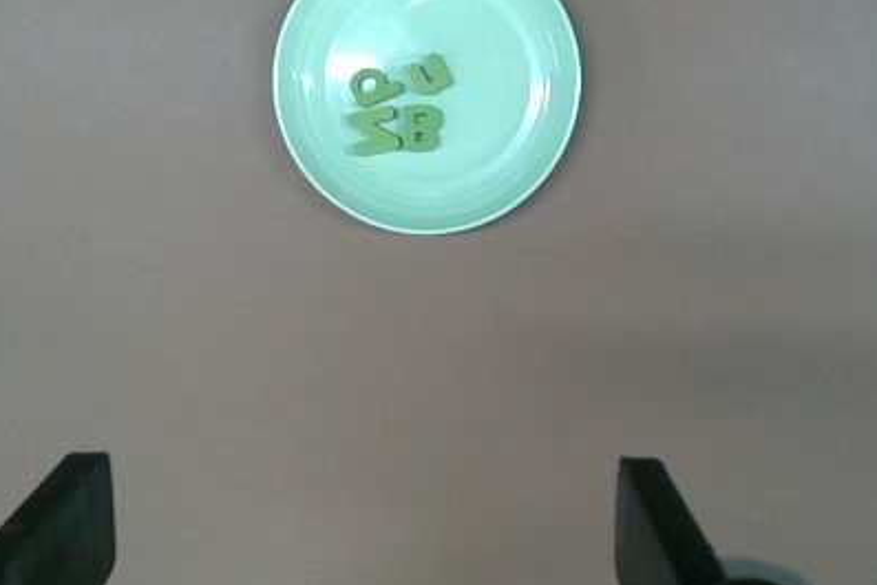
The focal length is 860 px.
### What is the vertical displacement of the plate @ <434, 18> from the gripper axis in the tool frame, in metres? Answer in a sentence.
On the wrist cam picture, the plate @ <434, 18> is away from where the fingers aim, vertically, by 0.134 m up.

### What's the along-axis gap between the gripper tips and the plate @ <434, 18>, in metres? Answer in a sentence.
The forward distance from the fingertips along the tool axis to the plate @ <434, 18> is 0.420 m.

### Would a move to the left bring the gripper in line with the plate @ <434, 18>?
No.

